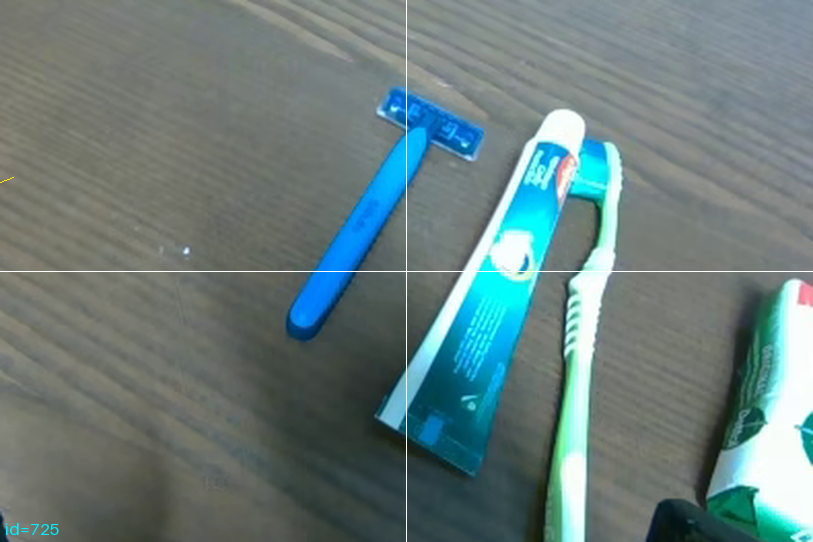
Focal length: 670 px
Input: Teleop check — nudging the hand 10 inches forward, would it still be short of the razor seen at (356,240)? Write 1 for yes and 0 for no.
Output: 0
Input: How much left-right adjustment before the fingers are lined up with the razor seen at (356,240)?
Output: 0.6 inches to the right
